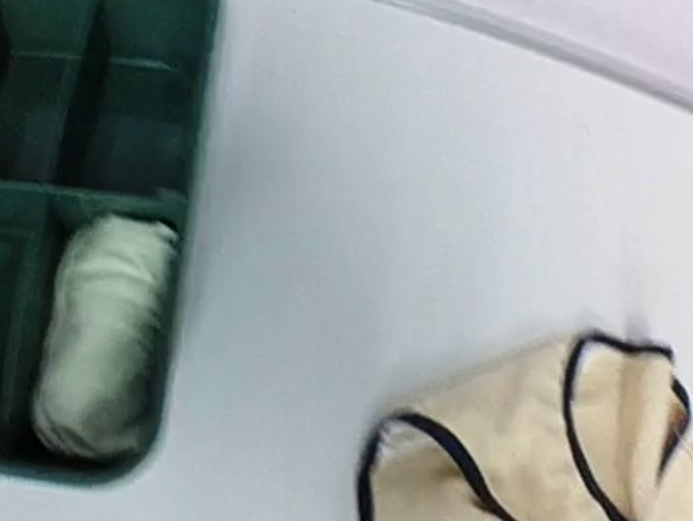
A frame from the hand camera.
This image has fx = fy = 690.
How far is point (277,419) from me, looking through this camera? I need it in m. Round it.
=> 0.33 meters
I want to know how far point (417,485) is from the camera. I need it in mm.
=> 325 millimeters
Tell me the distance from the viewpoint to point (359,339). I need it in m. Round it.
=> 0.35 meters
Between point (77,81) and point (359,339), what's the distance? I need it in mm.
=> 187 millimeters
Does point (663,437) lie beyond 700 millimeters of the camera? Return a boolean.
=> false
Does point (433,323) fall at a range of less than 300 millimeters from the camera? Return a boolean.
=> false
